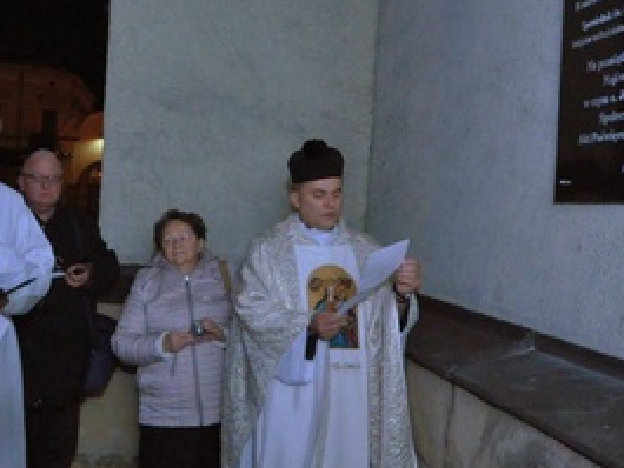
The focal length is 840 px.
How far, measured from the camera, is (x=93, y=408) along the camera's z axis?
4.25 metres

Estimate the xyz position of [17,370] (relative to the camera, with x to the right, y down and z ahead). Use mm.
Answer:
(-1135, 530, 3130)

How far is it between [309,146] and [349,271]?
53 cm

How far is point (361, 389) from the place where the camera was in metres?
3.34

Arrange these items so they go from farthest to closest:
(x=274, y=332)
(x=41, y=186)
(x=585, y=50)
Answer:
(x=41, y=186)
(x=274, y=332)
(x=585, y=50)

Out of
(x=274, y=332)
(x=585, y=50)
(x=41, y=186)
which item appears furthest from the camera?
(x=41, y=186)

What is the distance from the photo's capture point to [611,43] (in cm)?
245

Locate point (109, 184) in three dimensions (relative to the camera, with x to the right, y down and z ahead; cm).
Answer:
(-107, -26, 433)

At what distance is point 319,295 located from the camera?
3381mm

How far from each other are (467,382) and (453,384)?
25cm

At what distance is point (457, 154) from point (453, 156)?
46mm

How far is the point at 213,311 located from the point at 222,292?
0.10 m

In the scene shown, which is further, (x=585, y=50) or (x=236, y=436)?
(x=236, y=436)

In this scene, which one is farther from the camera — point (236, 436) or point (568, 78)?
point (236, 436)

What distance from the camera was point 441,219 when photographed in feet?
12.1

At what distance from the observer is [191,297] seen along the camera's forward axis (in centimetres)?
377

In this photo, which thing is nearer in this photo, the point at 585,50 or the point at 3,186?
the point at 585,50

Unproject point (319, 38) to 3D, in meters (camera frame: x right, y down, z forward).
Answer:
(0.03, -1.06, 4.56)

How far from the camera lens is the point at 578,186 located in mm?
2593

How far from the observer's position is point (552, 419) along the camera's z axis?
2198 mm

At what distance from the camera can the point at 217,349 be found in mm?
3764

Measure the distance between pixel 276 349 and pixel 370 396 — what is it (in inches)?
15.7

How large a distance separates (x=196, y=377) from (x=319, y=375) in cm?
70
